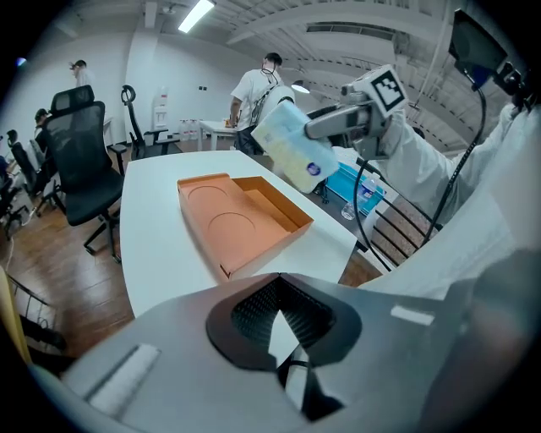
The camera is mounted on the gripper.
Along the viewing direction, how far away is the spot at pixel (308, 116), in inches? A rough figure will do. 9 inches
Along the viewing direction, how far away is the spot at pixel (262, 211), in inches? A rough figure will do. 11 inches
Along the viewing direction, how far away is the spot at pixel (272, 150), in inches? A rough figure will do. 7 inches
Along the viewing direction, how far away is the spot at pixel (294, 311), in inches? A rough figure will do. 3 inches
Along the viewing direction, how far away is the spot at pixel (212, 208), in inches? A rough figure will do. 9 inches
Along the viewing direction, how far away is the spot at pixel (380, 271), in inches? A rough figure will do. 54 inches
